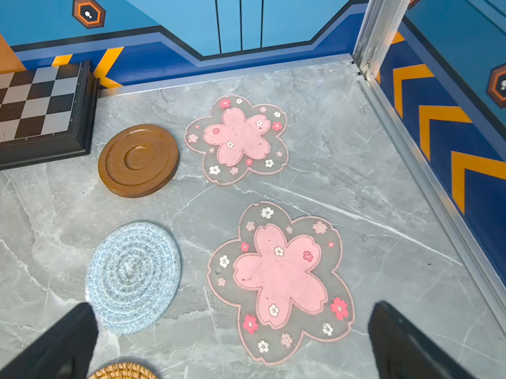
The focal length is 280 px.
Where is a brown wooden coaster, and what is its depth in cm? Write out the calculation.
Location: (140, 156)
Edge pixels: (103, 181), (174, 140)
Size in pixels = √((174 - 103)² + (181 - 140)²) = 82 px
Physical size ≈ 10.7 cm
Distance = focal length × physical size / size in pixels = 280 × 10.7 / 82 = 36.5 cm
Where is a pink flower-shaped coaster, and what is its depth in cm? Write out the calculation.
Location: (272, 275)
Edge pixels: (223, 301), (342, 253)
Size in pixels = √((342 - 223)² + (301 - 253)²) = 128 px
Physical size ≈ 13.9 cm
Distance = focal length × physical size / size in pixels = 280 × 13.9 / 128 = 30.4 cm
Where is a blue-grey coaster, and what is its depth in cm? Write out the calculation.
Location: (134, 265)
Edge pixels: (96, 249), (170, 303)
Size in pixels = √((170 - 96)² + (303 - 249)²) = 92 px
Physical size ≈ 10.6 cm
Distance = focal length × physical size / size in pixels = 280 × 10.6 / 92 = 32.3 cm
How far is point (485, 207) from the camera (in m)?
0.345
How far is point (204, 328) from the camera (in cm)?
28.1
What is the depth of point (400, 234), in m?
0.321
